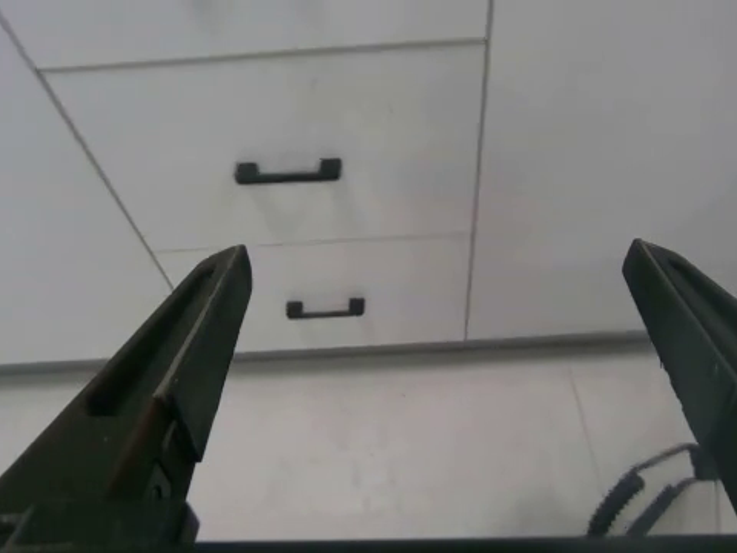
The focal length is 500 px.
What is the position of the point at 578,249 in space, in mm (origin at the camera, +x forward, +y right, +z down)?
(569, 244, -31)

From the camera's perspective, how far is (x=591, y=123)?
44.9 centimetres

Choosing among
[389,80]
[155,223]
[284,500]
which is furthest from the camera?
[284,500]

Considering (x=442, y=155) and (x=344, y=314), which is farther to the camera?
(x=344, y=314)

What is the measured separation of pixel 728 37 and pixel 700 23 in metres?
0.029

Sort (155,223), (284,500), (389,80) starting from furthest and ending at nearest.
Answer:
(284,500) → (155,223) → (389,80)

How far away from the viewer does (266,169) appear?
49.8 centimetres

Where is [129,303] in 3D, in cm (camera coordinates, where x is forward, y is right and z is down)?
(65.6, -30.1, 3.4)

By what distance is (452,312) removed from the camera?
661 mm

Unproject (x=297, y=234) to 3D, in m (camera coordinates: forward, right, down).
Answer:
(0.561, -0.078, -0.046)

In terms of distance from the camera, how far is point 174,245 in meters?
0.578

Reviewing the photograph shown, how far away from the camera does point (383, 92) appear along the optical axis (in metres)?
0.434

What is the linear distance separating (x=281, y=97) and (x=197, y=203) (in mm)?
158

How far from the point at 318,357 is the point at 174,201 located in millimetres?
388

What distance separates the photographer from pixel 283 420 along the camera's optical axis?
776 mm

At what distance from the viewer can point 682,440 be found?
0.698 m

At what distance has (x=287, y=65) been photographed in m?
0.419

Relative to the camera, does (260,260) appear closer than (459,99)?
No

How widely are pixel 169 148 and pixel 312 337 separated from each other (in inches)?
12.60

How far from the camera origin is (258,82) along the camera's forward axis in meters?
0.432

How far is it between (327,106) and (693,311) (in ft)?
1.293

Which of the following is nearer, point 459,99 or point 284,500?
point 459,99

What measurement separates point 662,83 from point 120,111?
0.474 metres
